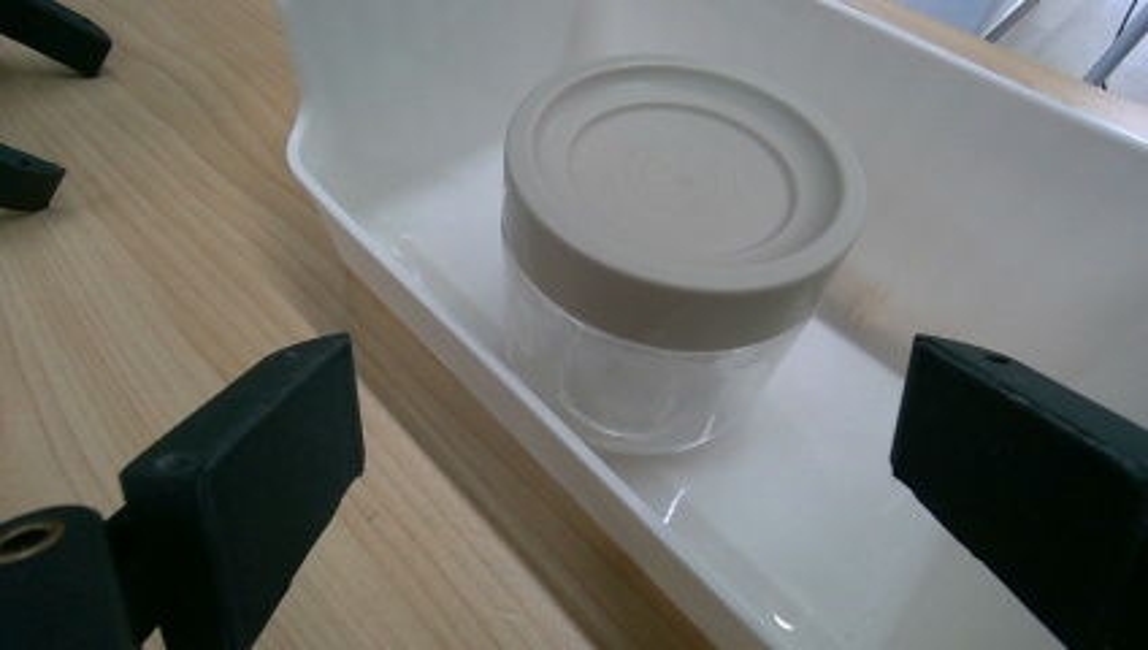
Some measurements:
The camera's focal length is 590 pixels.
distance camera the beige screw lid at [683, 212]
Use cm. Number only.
12.6
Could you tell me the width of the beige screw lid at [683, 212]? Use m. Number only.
0.070
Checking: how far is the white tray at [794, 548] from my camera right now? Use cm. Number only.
16.8
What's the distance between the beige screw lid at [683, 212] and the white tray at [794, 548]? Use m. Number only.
0.106
